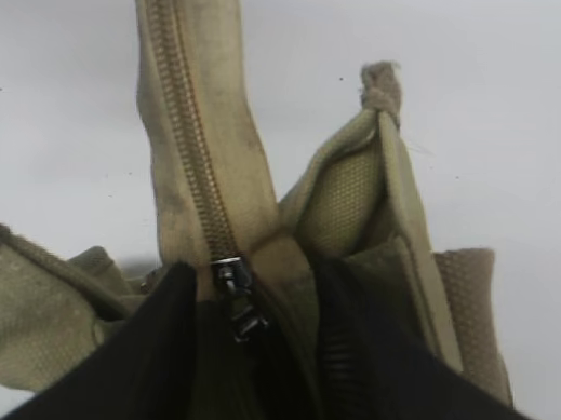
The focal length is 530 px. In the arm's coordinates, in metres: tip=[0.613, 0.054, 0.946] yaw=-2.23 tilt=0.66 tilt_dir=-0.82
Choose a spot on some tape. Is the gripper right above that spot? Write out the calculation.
Tape: pixel (189, 140)
Spot straight below the gripper: (256, 307)
Gap right in the image ≈ -0.016 m
Gap up in the image ≈ 0.034 m
Image right, in the arm's axes = (cos(yaw), sin(yaw)) = (cos(-2.23), sin(-2.23)) = (-0.612, -0.790)
Image up, in the arm's axes = (-sin(yaw), cos(yaw)) = (0.790, -0.612)
Move = gap right × image right + gap up × image up = -0.016 × (-0.612, -0.790) + 0.034 × (0.790, -0.612) = (0.037, -0.008) m
Target = tip + move = (0.613, 0.054) + (0.037, -0.008) = (0.650, 0.046) m
Distance to move = √(0.037² + (-0.008)²) = 0.038 m
Lined up (within 0.02 m)? 0.038 ≥ 0.02, so no
